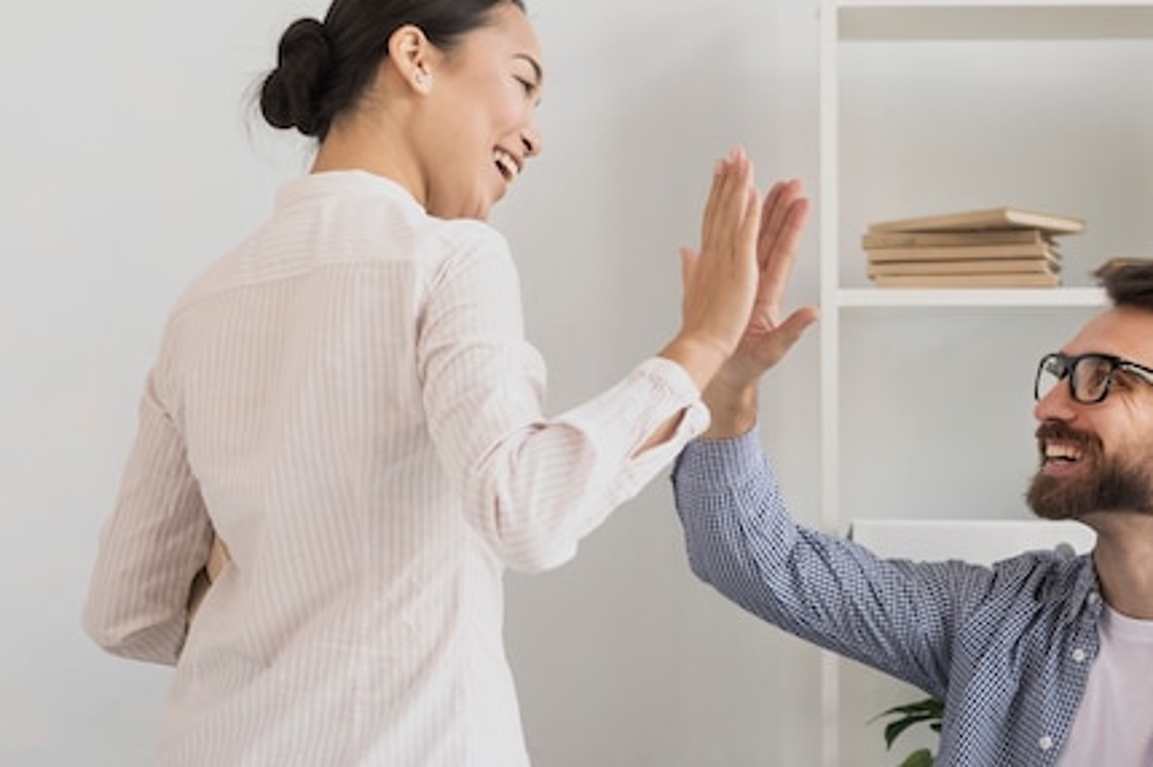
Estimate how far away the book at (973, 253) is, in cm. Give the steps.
Edge pixels: (864, 252), (1060, 252)
Actual span ≈ 25.3 cm
Span in pixels = 1060 - 864 = 196 px
Focal length ≈ 2130 px
Depth = focal length * actual span / span in pixels = 2130 * 25.3 / 196 = 274.9 cm
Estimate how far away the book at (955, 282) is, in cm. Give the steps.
Edge pixels: (872, 283), (1059, 281)
Actual span ≈ 24.2 cm
Span in pixels = sqrt((1059 - 872)^2 + (283 - 281)^2) = 187 px
Depth = focal length * actual span / span in pixels = 2130 * 24.2 / 187 = 275.6 cm
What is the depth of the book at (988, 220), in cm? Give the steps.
Edge pixels: (871, 224), (1083, 229)
Actual span ≈ 27.2 cm
Span in pixels = sqrt((1083 - 871)^2 + (229 - 224)^2) = 212 px
Depth = focal length * actual span / span in pixels = 2130 * 27.2 / 212 = 273.3 cm
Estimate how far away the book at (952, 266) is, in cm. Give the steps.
Edge pixels: (867, 268), (1061, 264)
Actual span ≈ 25.1 cm
Span in pixels = sqrt((1061 - 867)^2 + (268 - 264)^2) = 194 px
Depth = focal length * actual span / span in pixels = 2130 * 25.1 / 194 = 275.6 cm
